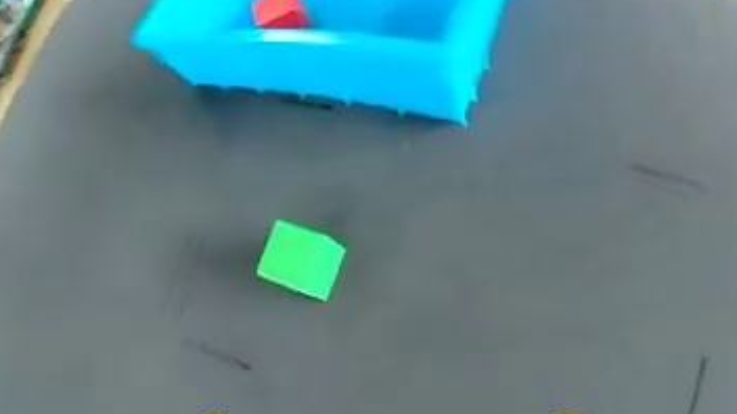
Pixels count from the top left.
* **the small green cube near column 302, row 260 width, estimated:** 1.5 in
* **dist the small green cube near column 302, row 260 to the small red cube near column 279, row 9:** 6.9 in
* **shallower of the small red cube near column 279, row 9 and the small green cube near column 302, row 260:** the small green cube
